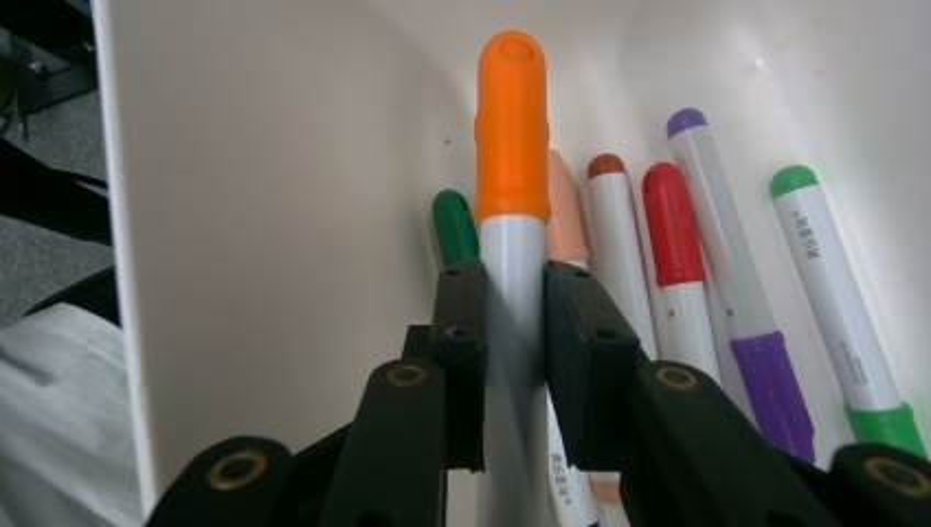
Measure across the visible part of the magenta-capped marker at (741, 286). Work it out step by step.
Actual size ≈ 1.3 cm
Opposite edges: (722, 293), (759, 281)
Size in the image = √((759 − 722)² + (293 − 281)²) = 39 px
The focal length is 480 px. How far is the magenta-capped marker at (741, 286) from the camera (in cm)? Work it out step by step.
Distance from the camera = focal length × actual size ÷ size in the image = 480 × 1.3 ÷ 39 = 16.0 cm
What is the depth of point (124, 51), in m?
0.072
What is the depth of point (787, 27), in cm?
17.7
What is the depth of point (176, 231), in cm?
7.4
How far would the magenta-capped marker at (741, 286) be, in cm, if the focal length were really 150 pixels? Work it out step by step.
Distance from the camera = focal length × actual size ÷ size in the image = 150 × 1.3 ÷ 39 = 5.0 cm
